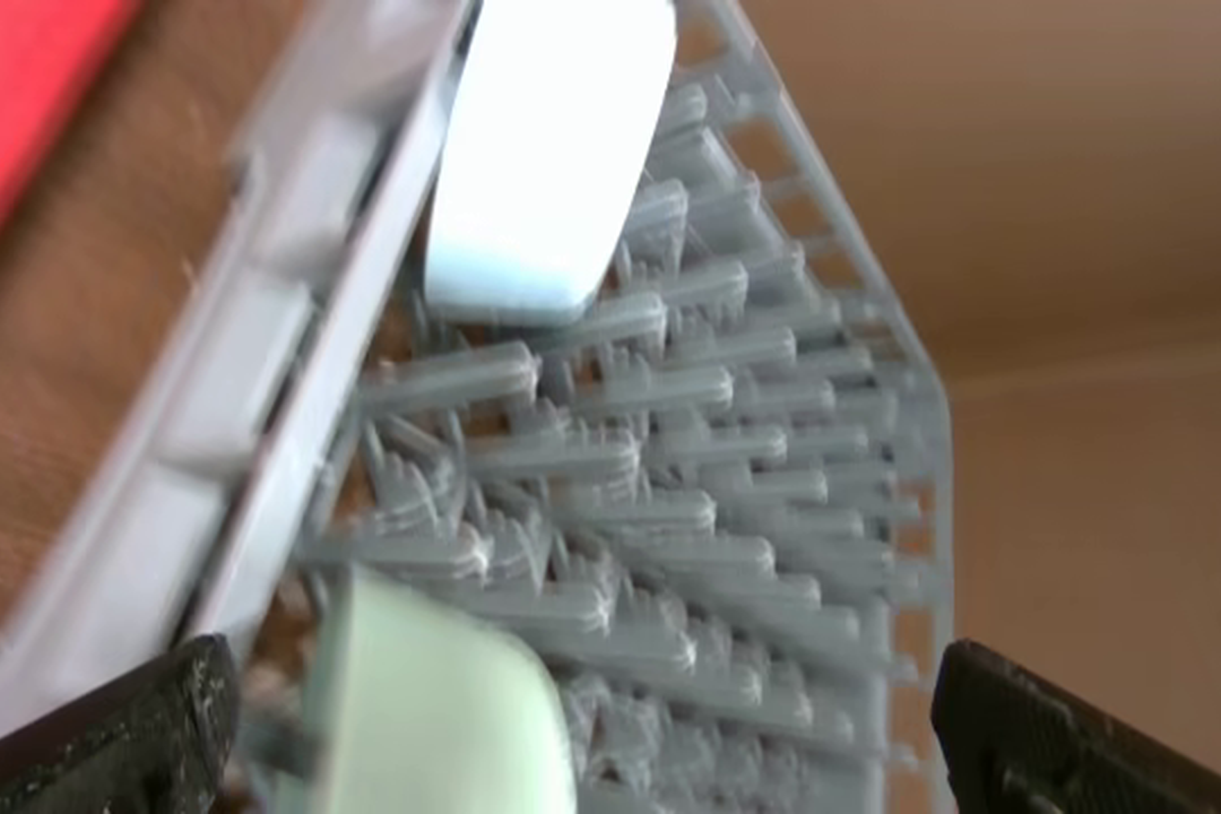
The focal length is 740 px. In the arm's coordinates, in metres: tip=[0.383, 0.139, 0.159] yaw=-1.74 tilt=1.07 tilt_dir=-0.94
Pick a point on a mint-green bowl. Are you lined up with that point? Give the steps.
Mint-green bowl: pixel (435, 702)
Going straight down, the gripper lands at: (106, 630)
Gap right in the picture ≈ 0.016 m
Gap up in the picture ≈ -0.009 m
Picture right, in the arm's axes = (cos(yaw), sin(yaw)) = (cos(-1.74), sin(-1.74)) = (-0.168, -0.986)
Picture up, in the arm's axes = (-sin(yaw), cos(yaw)) = (0.986, -0.168)
Move = gap right × picture right + gap up × picture up = 0.016 × (-0.168, -0.986) + (-0.009) × (0.986, -0.168) = (-0.012, -0.014) m
Goal = tip + move = (0.383, 0.139) + (-0.012, -0.014) = (0.371, 0.125) m
Length of the move = √((-0.012)² + (-0.014)²) = 0.018 m
Lined up (within 0.02 m)? 0.018 < 0.02, so yes
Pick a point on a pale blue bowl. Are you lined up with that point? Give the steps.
Pale blue bowl: pixel (546, 148)
Going straight down, the gripper lands at: (106, 630)
Gap right in the picture ≈ 0.038 m
Gap up in the picture ≈ 0.115 m
Picture right, in the arm's axes = (cos(yaw), sin(yaw)) = (cos(-1.74), sin(-1.74)) = (-0.168, -0.986)
Picture up, in the arm's axes = (-sin(yaw), cos(yaw)) = (0.986, -0.168)
Move = gap right × picture right + gap up × picture up = 0.038 × (-0.168, -0.986) + 0.115 × (0.986, -0.168) = (0.107, -0.057) m
Goal = tip + move = (0.383, 0.139) + (0.107, -0.057) = (0.490, 0.082) m
Length of the move = √(0.107² + (-0.057)²) = 0.121 m
Lined up (within 0.02 m)? 0.121 ≥ 0.02, so no
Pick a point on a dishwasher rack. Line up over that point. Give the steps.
Dishwasher rack: pixel (749, 453)
Going straight down, the gripper lands at: (106, 630)
Gap right in the picture ≈ 0.303 m
Gap up in the picture ≈ 0.090 m
Picture right, in the arm's axes = (cos(yaw), sin(yaw)) = (cos(-1.74), sin(-1.74)) = (-0.168, -0.986)
Picture up, in the arm's axes = (-sin(yaw), cos(yaw)) = (0.986, -0.168)
Move = gap right × picture right + gap up × picture up = 0.303 × (-0.168, -0.986) + 0.090 × (0.986, -0.168) = (0.038, -0.314) m
Goal = tip + move = (0.383, 0.139) + (0.038, -0.314) = (0.421, -0.175) m
Length of the move = √(0.038² + (-0.314)²) = 0.316 m
Lined up to begin with (within 0.02 m)? 0.316 ≥ 0.02, so no
